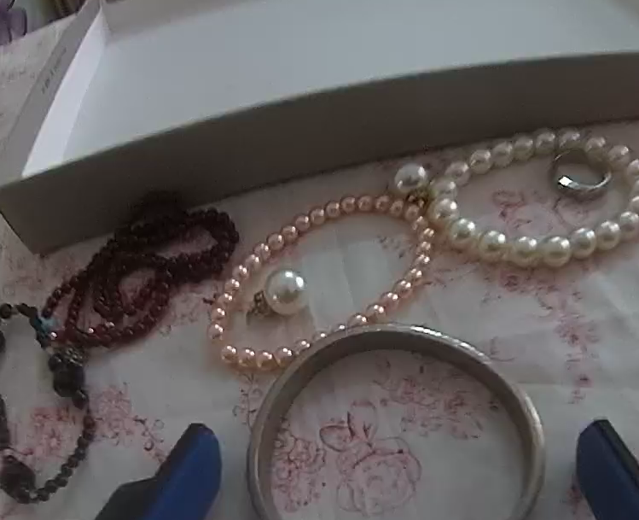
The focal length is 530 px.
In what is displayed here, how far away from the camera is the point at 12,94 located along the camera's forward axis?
0.958 ft

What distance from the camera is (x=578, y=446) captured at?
0.102 meters

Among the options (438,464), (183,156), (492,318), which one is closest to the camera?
(438,464)

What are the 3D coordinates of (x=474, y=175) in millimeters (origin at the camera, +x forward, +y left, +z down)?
(170, -52, -29)

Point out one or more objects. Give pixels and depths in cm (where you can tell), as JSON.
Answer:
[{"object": "silver ring", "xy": [580, 176]}, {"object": "shallow grey tray", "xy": [386, 123], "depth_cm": 16.6}, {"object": "black bead string", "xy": [11, 413]}, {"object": "pink pearl strand", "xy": [318, 277]}, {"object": "white pearl bracelet", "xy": [540, 204]}, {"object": "broad silver cuff", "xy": [395, 422], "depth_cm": 12.1}]

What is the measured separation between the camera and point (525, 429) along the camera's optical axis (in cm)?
11.2

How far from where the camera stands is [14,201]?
160 millimetres

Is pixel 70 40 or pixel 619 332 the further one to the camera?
pixel 70 40

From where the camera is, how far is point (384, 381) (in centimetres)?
12.8

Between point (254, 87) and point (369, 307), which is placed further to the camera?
point (254, 87)

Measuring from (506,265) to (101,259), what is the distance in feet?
0.426

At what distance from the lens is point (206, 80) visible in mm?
236

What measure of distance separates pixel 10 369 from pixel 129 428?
0.056 m

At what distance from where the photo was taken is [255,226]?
0.171 meters

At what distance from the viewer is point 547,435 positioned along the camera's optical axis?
11.1 centimetres

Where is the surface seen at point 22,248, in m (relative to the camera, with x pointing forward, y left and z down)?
(0.187, 0.120, -0.006)

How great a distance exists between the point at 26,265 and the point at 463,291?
159 millimetres
